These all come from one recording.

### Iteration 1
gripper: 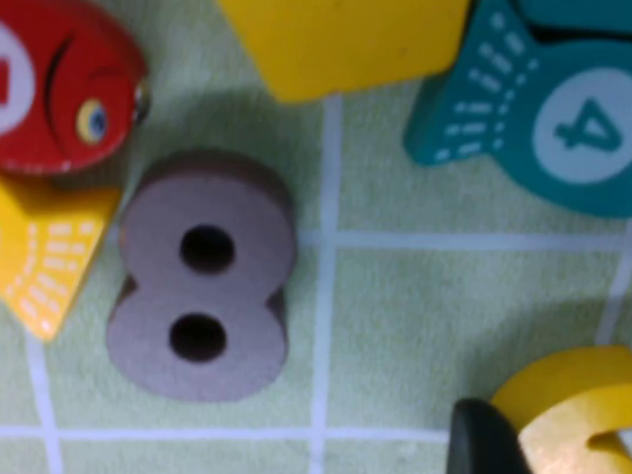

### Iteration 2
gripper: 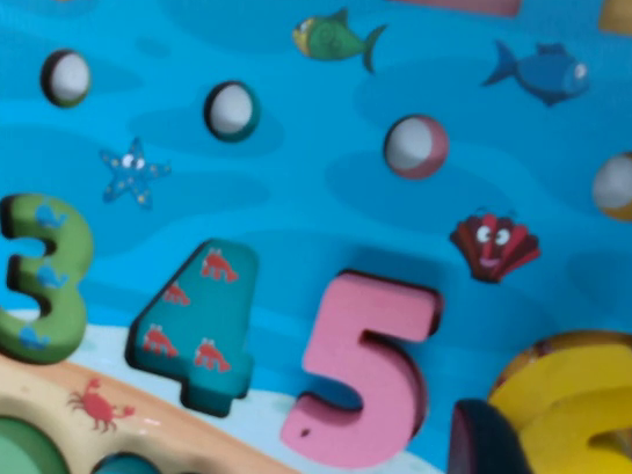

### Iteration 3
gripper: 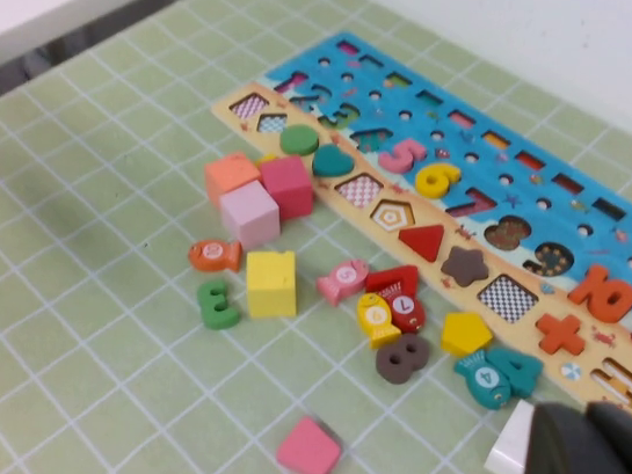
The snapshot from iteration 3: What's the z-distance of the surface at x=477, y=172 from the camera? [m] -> 0.614 metres.

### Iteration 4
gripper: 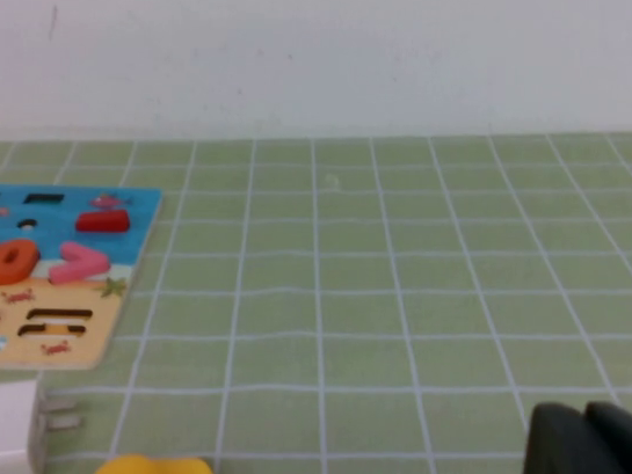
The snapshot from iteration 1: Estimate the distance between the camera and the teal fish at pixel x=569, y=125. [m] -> 0.093 metres.
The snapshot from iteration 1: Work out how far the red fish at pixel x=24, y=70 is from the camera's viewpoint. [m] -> 0.085 metres.
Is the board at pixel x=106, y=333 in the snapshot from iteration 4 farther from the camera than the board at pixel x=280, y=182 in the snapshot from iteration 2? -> Yes.
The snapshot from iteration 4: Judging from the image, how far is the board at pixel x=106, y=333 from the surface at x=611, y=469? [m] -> 0.335 metres.
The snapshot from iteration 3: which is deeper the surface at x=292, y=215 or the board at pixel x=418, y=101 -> The board at pixel x=418, y=101.
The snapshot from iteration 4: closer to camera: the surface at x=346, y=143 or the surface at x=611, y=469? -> The surface at x=611, y=469.
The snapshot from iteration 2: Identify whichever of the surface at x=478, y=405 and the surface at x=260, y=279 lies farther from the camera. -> The surface at x=260, y=279.
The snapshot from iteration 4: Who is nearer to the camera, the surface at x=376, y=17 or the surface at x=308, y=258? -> The surface at x=308, y=258.
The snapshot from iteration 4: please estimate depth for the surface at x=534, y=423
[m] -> 0.111 metres.
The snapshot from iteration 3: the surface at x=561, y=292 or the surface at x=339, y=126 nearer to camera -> The surface at x=561, y=292.
